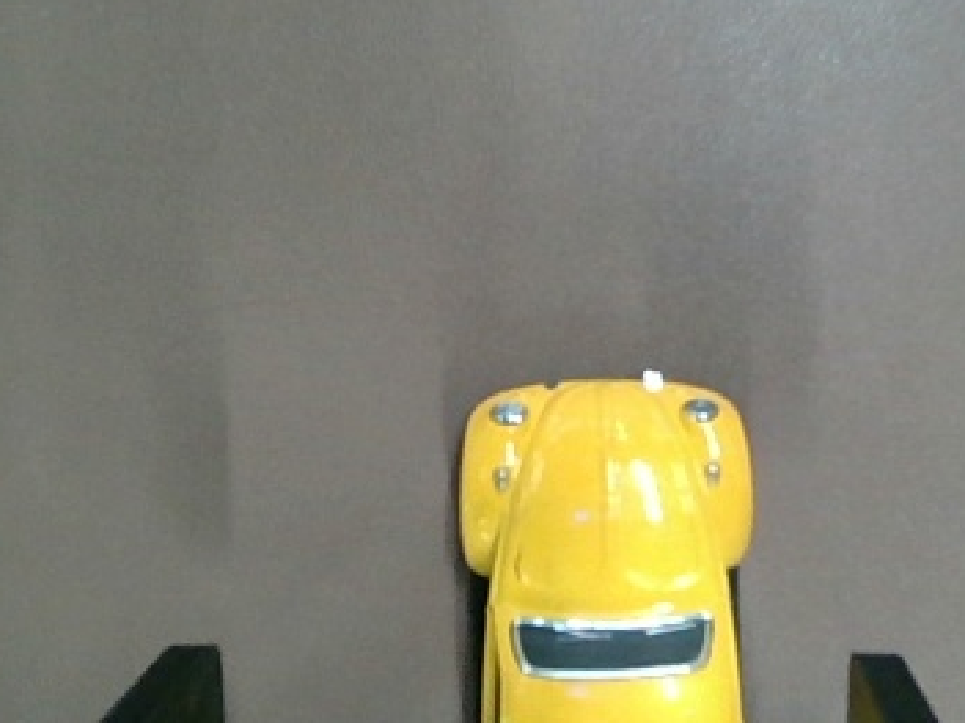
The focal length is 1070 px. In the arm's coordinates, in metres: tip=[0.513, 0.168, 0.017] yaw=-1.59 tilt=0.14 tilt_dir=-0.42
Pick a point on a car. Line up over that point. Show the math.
Car: at (608, 696)
Where the gripper would land: (544, 674)
Gap right in the picture ≈ 0.009 m
Gap up in the picture ≈ 0.002 m
Picture right, in the arm's axes = (cos(yaw), sin(yaw)) = (cos(-1.59), sin(-1.59)) = (-0.019, -1.000)
Picture up, in the arm's axes = (-sin(yaw), cos(yaw)) = (1.000, -0.019)
Move = gap right × picture right + gap up × picture up = 0.009 × (-0.019, -1.000) + 0.002 × (1.000, -0.019) = (0.002, -0.009) m
New position = tip + move = (0.513, 0.168) + (0.002, -0.009) = (0.515, 0.159) m
Length of the move = √(0.002² + (-0.009)²) = 0.009 m
Lined up to begin with (within 0.02 m)? 0.009 < 0.02, so yes
